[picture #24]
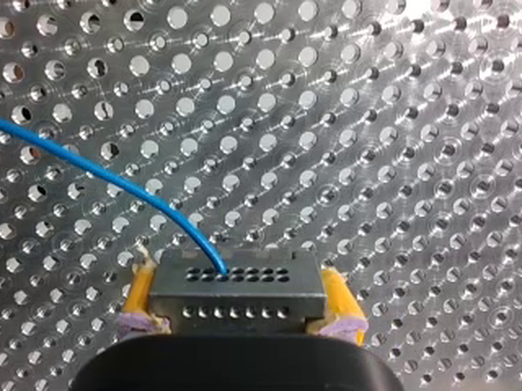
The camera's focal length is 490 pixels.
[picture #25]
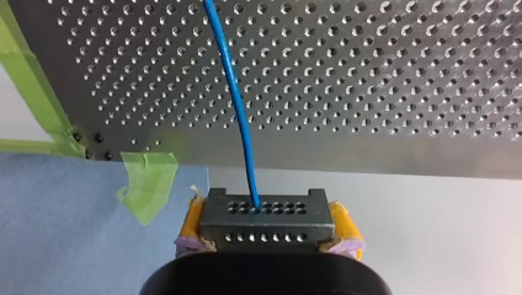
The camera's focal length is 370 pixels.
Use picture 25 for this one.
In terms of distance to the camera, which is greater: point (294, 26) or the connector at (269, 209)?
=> point (294, 26)
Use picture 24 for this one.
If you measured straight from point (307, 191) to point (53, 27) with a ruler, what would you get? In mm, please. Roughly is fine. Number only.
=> 146
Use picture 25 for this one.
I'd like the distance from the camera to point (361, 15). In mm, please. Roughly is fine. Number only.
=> 306
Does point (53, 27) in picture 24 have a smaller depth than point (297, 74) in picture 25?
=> yes
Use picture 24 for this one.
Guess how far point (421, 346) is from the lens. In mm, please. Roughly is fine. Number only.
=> 292
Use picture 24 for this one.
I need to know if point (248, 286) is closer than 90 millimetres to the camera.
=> no
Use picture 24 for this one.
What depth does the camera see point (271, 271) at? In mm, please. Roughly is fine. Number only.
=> 153
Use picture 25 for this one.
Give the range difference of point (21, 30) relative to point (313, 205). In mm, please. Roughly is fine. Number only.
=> 221
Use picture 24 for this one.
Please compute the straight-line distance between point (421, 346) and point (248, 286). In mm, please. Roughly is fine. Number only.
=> 185
